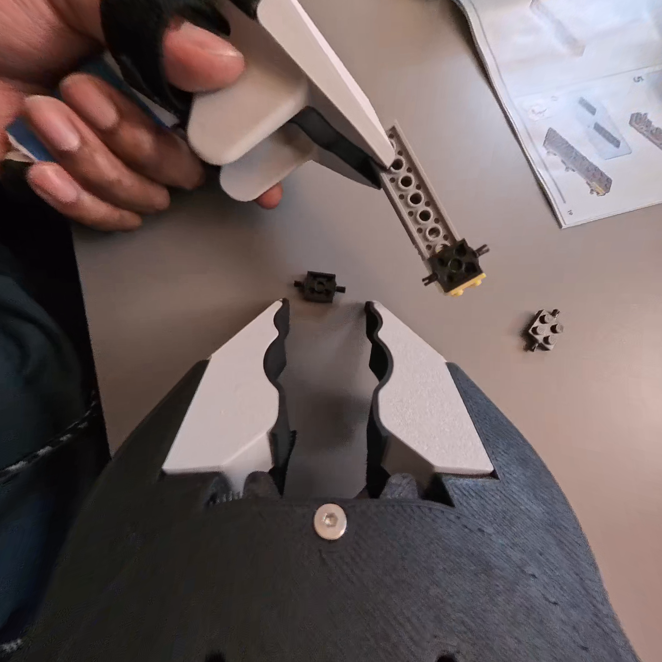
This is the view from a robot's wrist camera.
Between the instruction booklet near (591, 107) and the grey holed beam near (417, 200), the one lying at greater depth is the instruction booklet.
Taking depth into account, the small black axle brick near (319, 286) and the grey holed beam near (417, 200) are 6 centimetres apart.
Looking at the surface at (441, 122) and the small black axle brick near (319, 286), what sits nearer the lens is the small black axle brick near (319, 286).
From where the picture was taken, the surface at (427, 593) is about 4 centimetres away.
